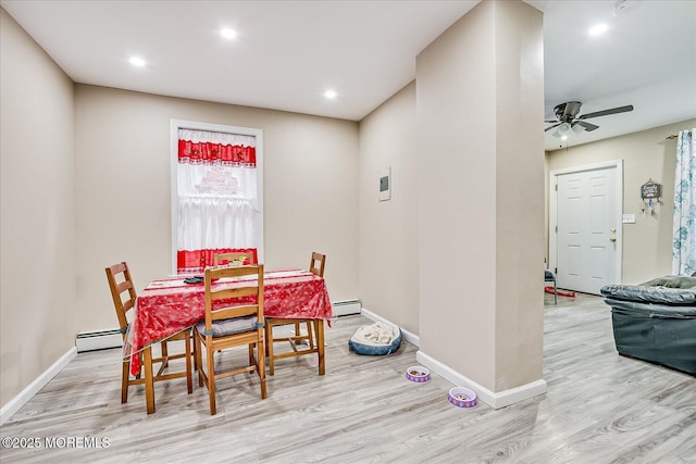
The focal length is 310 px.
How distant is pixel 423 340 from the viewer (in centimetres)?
269

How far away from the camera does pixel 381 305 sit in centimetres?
375

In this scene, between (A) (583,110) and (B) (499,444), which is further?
(A) (583,110)

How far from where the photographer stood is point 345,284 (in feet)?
13.8

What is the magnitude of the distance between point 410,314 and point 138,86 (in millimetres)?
3663

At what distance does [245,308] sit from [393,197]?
205cm

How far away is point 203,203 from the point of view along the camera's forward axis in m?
3.53

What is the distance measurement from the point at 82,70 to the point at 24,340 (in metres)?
2.36

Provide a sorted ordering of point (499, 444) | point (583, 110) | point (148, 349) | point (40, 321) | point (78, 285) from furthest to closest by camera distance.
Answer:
point (583, 110) > point (78, 285) > point (40, 321) > point (148, 349) > point (499, 444)

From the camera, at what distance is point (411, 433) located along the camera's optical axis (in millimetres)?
1833

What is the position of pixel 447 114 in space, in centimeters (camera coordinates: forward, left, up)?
(237, -77, 91)

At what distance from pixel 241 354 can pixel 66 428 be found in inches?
50.0

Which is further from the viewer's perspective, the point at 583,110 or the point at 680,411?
the point at 583,110

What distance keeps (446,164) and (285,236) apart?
2247 mm

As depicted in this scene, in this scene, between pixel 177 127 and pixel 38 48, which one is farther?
pixel 177 127

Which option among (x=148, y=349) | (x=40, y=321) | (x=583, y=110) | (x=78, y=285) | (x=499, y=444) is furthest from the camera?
(x=583, y=110)

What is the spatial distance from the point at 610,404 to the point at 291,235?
3.32 m

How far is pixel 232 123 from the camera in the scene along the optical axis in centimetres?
363

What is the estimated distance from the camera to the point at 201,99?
11.4 ft

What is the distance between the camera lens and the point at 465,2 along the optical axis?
2064mm

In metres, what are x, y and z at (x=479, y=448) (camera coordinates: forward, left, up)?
(1.69, -0.73, -1.20)

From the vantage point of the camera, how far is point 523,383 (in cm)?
215

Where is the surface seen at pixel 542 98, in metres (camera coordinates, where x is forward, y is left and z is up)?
(2.13, -1.35, 0.93)
